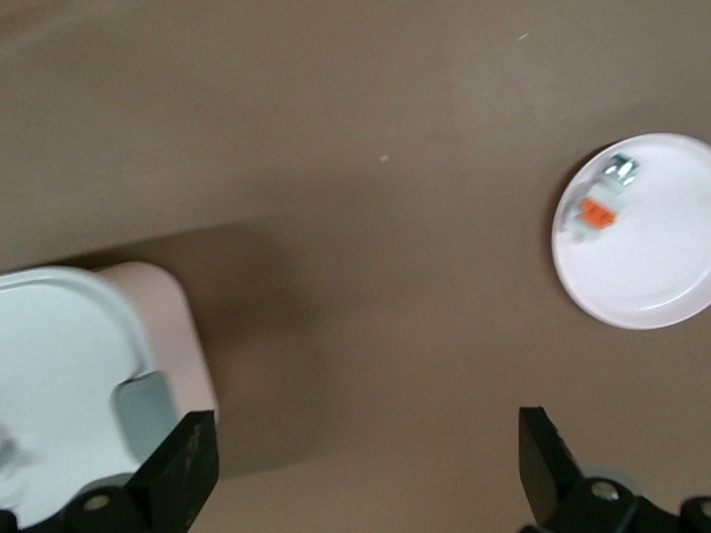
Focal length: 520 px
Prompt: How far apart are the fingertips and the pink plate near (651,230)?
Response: about 42.2 cm

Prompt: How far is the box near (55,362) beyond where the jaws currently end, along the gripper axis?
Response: about 18.0 cm

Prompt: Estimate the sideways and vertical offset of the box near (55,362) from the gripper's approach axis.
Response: 22.4 cm left; 5.1 cm down

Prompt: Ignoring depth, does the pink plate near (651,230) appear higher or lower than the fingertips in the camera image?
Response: higher

